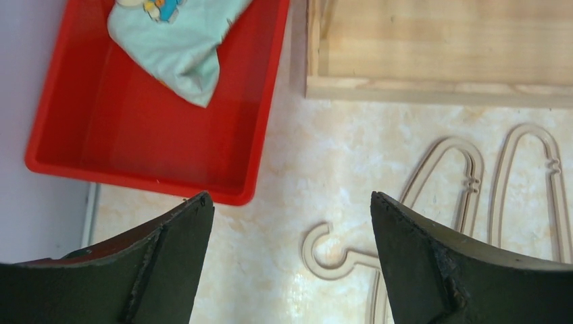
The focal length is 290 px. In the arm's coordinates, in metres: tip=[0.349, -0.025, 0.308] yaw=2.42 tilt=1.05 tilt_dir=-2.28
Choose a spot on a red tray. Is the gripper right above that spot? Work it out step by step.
Red tray: at (122, 135)
Going straight down, the gripper lands at: (294, 211)
Offset right in the image ≈ -0.262 m
Offset up in the image ≈ 0.113 m
Image right, in the arm's axes = (cos(yaw), sin(yaw)) = (cos(2.42), sin(2.42)) = (-0.751, 0.661)
Image up, in the arm's axes = (-sin(yaw), cos(yaw)) = (-0.661, -0.751)
Move = offset right × image right + offset up × image up = -0.262 × (-0.751, 0.661) + 0.113 × (-0.661, -0.751) = (0.122, -0.258) m
New position = tip + move = (0.349, -0.025) + (0.122, -0.258) = (0.471, -0.283) m
Distance to move = √(0.122² + (-0.258)²) = 0.285 m
Lined up (within 0.02 m)? 0.285 ≥ 0.02, so no
